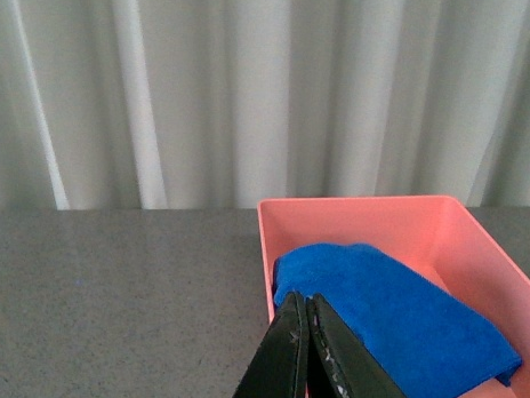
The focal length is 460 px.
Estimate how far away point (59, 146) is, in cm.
67.2
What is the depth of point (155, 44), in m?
0.601
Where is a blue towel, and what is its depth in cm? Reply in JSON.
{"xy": [398, 319], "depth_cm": 40.2}
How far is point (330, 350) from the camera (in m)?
0.078
